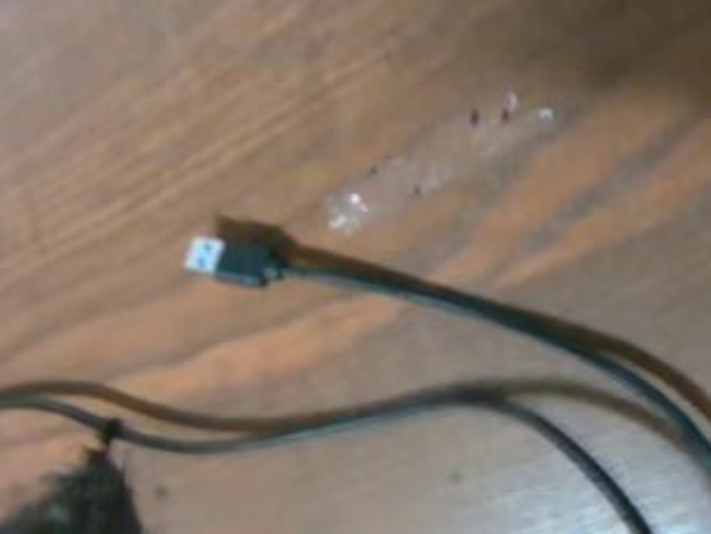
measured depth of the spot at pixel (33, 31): 0.326 meters
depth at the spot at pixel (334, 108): 0.257 meters
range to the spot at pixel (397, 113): 0.245 meters
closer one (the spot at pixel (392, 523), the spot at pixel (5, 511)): the spot at pixel (392, 523)
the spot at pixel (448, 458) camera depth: 0.237 meters
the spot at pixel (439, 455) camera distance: 0.238 meters
